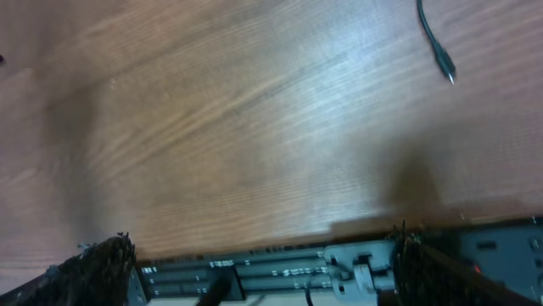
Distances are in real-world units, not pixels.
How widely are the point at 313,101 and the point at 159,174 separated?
25.3 centimetres

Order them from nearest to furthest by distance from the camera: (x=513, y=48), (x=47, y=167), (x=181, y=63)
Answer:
(x=513, y=48) → (x=181, y=63) → (x=47, y=167)

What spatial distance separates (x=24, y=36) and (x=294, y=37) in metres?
0.466

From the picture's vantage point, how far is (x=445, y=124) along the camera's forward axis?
272mm

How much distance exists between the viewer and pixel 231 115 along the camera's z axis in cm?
35.1

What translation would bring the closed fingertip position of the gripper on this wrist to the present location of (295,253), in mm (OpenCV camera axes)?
(34, 93, 252)

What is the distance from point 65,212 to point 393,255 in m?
0.551

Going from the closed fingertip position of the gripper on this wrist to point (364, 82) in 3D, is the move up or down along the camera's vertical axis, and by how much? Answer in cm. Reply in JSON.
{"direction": "up", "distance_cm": 10.8}

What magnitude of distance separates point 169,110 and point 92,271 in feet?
1.099

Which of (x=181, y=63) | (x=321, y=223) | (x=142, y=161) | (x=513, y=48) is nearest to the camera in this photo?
(x=513, y=48)

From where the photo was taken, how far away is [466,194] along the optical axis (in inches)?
10.89

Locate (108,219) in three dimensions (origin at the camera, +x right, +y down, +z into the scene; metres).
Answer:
(-0.275, 0.116, 0.467)

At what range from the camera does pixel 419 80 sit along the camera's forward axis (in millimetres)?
273

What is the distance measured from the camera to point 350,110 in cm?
30.0

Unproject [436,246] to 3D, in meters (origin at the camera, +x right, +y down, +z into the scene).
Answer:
(0.171, 0.097, 0.278)

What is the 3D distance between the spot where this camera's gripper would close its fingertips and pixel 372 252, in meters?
0.212

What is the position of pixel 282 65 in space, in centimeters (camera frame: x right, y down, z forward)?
(1.6, -9.9, 31.7)

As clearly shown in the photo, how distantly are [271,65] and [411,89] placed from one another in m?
0.153

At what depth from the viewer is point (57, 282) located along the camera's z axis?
0.203ft

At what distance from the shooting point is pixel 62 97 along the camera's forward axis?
0.452 metres

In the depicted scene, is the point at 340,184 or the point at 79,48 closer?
the point at 340,184

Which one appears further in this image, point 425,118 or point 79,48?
point 79,48

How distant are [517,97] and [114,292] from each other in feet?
1.093

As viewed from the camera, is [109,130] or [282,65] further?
[109,130]

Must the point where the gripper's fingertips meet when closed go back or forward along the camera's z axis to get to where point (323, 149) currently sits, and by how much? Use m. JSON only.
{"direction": "forward", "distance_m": 0.224}

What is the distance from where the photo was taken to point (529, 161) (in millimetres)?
254

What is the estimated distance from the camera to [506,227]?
0.260 metres
